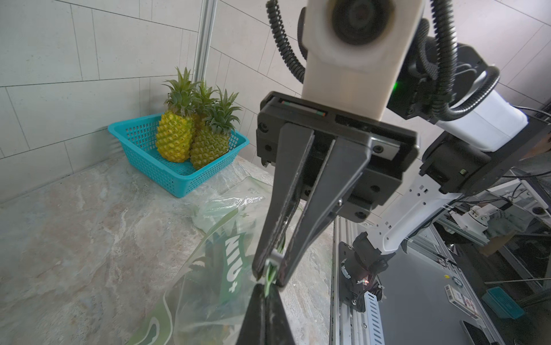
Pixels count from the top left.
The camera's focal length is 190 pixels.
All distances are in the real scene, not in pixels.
1. distance from the spot at pixel x=46, y=208 to the spot at pixel x=174, y=268?
The distance is about 28.0 cm.
2. From this vantage point, how far off is the spot at pixel x=174, y=268?
Its depth is about 40.0 cm.
3. What depth would a depth sensor at the camera report for the spot at pixel x=123, y=62?
I'd say 47.4 cm.
